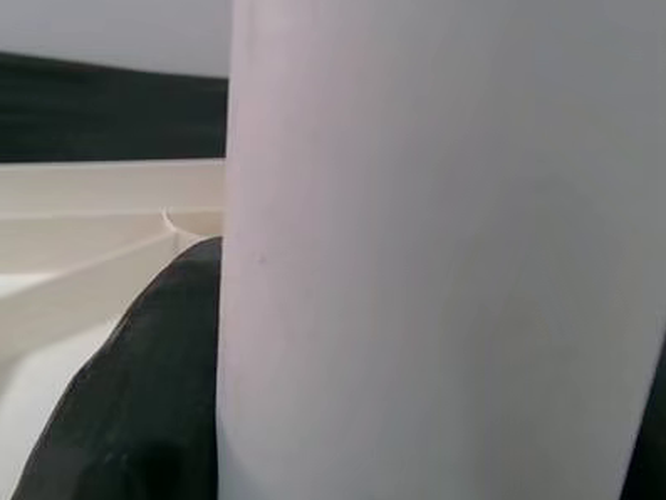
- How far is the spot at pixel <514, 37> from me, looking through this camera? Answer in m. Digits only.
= 0.05
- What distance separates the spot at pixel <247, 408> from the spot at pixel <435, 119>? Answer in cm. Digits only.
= 3
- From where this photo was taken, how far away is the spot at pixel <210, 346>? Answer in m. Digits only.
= 0.06
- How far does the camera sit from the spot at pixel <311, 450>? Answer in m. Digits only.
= 0.05
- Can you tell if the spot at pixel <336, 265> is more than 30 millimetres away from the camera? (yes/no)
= Yes
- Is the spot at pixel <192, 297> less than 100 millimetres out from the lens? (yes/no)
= Yes
